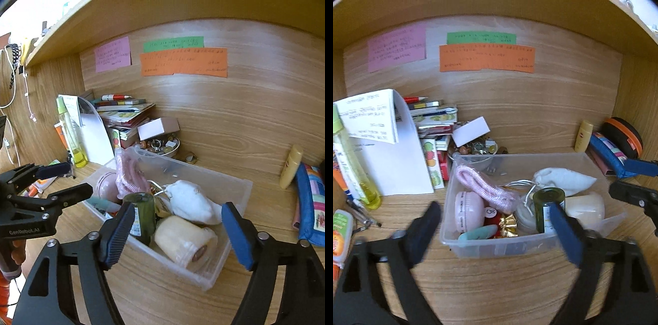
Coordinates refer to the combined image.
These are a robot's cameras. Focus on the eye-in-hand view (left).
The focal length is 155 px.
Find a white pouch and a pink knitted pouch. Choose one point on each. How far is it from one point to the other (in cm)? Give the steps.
White pouch: at (192, 200), depth ≈ 19.4 cm
Pink knitted pouch: at (130, 180), depth ≈ 25.6 cm
Difference across the image ≈ 10.2 cm
Depth difference = 25.6 - 19.4 = 6.2 cm
Distance = √(difference across the image² + depth difference²) = √(10.2² + 6.2²) = 11.9 cm
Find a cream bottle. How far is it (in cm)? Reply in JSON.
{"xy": [291, 167], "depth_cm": 25.8}
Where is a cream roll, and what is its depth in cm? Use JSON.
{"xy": [185, 240], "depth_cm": 16.7}
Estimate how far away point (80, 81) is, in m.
0.404
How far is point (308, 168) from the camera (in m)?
0.243
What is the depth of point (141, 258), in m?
0.205
